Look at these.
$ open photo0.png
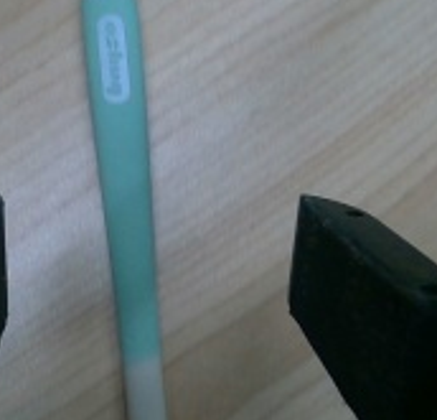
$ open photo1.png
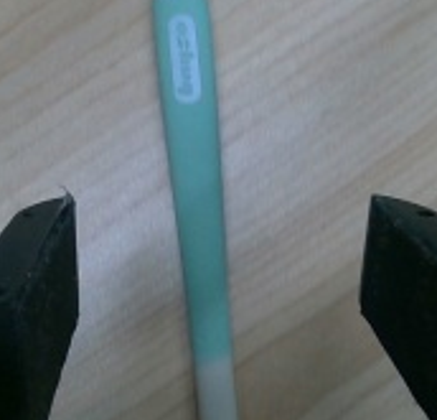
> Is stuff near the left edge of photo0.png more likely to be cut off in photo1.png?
no
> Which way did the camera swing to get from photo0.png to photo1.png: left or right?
left
